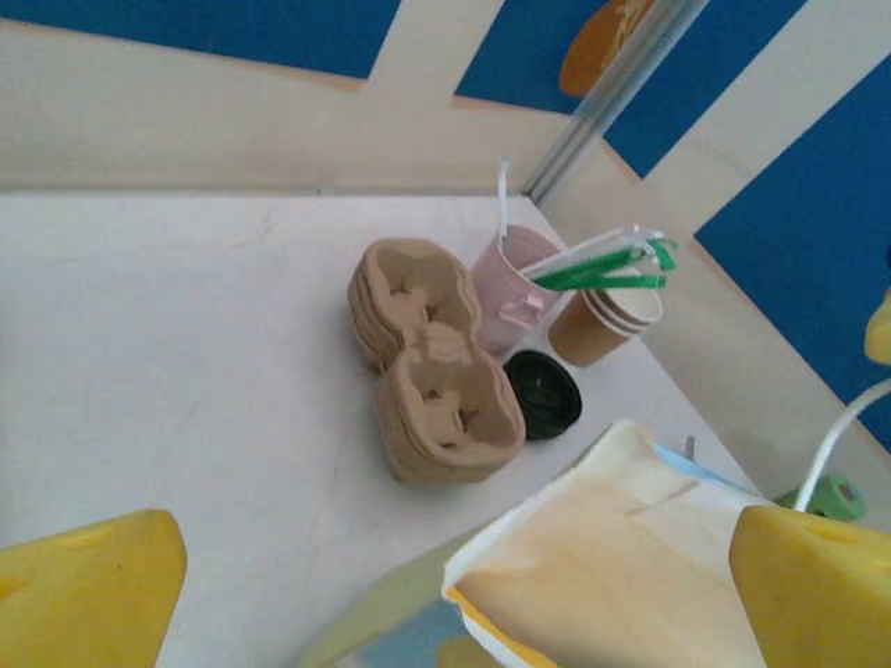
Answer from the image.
Question: Question for the scene: gripper goes 700 mm ahead in its facing direction — is the cup carriers still beyond it?
(A) Yes (B) No
Answer: B

Question: Relative to the gripper, how far over to the left or right is the cup carriers?
Answer: left: 10 mm

